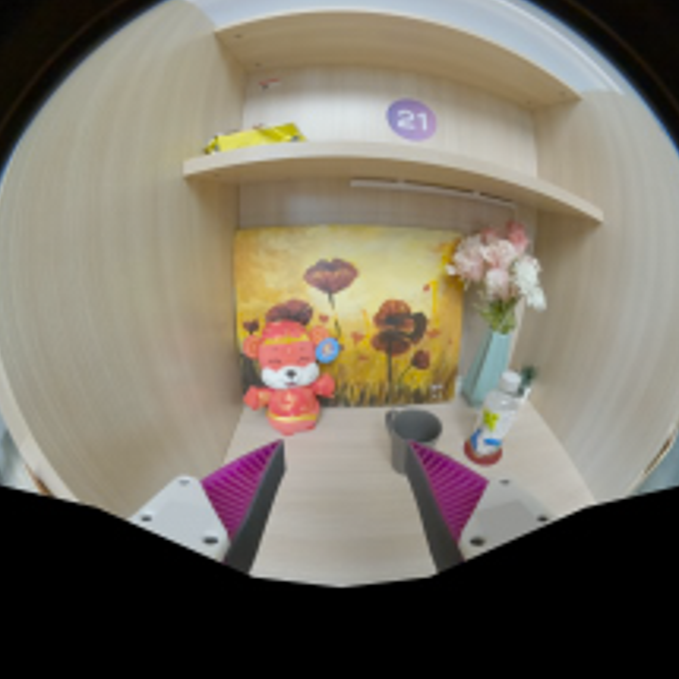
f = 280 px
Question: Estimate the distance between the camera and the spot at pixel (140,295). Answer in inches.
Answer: 9.9

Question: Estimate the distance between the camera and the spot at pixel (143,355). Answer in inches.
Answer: 10.3

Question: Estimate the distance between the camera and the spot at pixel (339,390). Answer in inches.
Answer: 24.1

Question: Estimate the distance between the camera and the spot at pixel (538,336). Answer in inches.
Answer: 23.0

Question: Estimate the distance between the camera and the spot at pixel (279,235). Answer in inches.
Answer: 21.2

